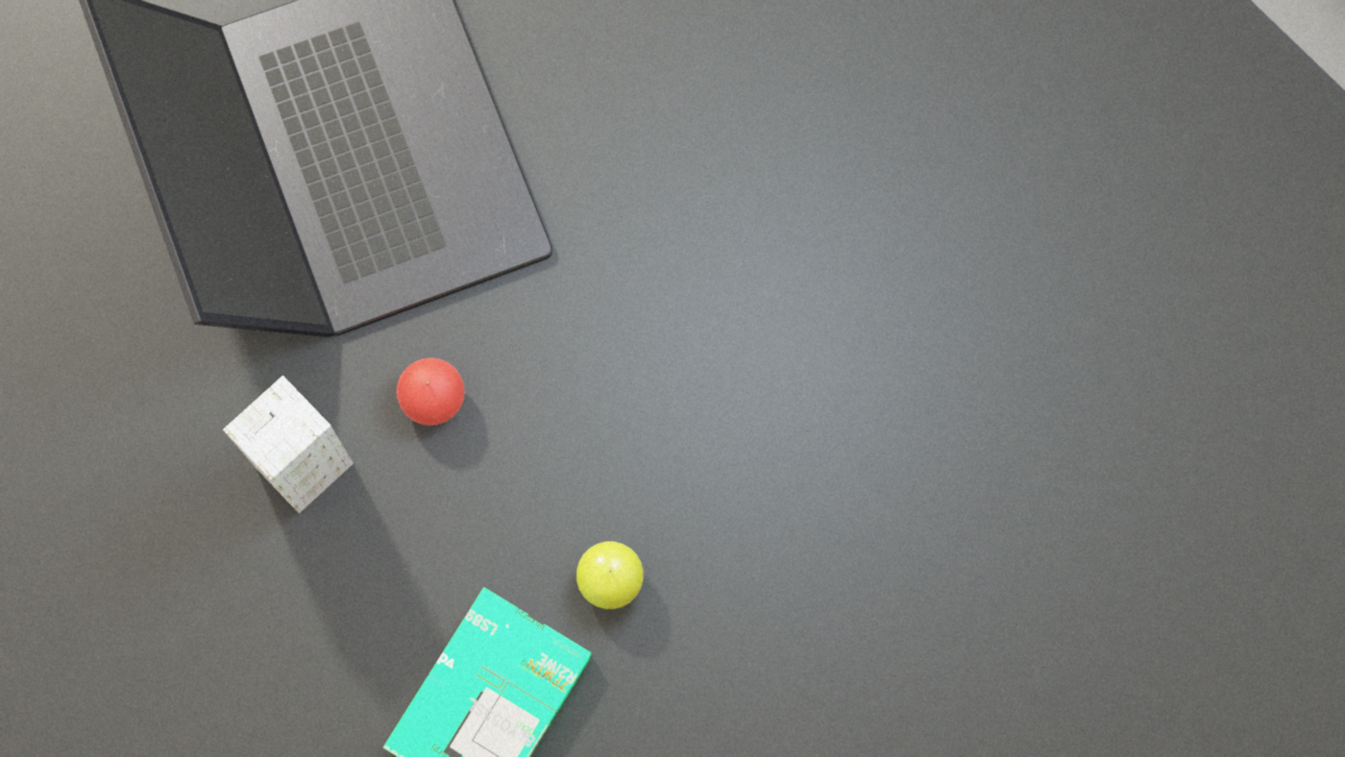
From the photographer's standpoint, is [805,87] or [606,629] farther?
[805,87]

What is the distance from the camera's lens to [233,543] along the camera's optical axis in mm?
1998

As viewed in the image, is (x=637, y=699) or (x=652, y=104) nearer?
(x=637, y=699)

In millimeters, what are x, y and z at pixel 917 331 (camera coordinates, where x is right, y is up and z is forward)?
(251, 48, 2075)

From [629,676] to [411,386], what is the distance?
1.170ft

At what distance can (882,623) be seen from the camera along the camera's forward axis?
200.4 centimetres

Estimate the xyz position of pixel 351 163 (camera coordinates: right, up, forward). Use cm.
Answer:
(-33.1, 22.1, 208.0)

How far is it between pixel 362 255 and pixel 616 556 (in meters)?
0.411

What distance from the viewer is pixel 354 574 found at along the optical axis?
1.995 meters

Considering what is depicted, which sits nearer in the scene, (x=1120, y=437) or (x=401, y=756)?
(x=401, y=756)

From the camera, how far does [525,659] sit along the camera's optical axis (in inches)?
76.98

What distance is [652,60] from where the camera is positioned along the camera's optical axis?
2.133 meters

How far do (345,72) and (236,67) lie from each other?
113 mm

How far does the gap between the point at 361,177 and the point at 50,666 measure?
0.576m

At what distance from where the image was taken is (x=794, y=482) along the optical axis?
80.07 inches

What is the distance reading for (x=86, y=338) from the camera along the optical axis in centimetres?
204.0

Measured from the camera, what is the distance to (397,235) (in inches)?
81.26
